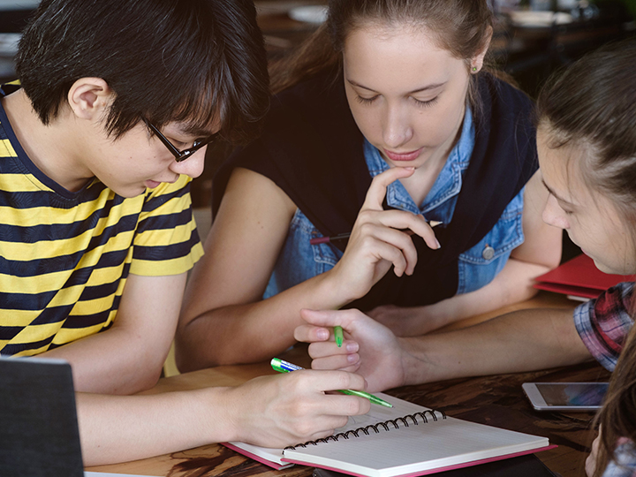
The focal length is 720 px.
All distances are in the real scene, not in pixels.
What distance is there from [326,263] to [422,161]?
0.28 metres

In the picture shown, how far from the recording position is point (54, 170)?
1061mm

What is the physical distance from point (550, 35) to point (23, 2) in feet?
9.16

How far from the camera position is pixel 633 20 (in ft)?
13.0

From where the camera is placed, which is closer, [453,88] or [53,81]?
[53,81]

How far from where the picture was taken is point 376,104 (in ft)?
3.93

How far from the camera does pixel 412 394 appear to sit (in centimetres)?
111

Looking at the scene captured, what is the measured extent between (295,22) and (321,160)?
8.96 ft

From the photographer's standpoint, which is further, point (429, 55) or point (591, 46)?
point (591, 46)

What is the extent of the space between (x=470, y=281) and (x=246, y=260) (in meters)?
0.47

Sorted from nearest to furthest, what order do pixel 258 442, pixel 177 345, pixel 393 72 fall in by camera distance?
1. pixel 258 442
2. pixel 393 72
3. pixel 177 345

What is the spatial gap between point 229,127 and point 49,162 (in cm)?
27

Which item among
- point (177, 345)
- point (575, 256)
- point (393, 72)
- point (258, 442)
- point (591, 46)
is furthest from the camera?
point (591, 46)

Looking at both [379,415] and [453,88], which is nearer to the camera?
[379,415]

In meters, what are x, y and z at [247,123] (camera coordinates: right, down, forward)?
(-0.10, -0.17, 1.04)

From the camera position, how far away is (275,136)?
52.7 inches

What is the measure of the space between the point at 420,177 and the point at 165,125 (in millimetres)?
609

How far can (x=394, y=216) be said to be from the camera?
3.90 feet

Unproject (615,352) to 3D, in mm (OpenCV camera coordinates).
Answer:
(446, 170, 1082)

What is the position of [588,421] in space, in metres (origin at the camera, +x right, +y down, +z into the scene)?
(0.38, 0.26, 1.02)

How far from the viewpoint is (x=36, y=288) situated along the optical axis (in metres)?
1.09

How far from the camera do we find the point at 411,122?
3.95 ft

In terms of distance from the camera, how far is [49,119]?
1020mm
